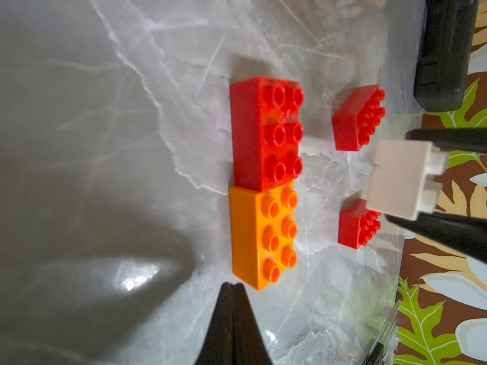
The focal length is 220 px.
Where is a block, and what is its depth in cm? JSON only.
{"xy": [267, 101], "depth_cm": 9.4}
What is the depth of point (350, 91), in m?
0.207
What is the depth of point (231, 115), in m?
0.107
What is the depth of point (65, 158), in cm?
6.5
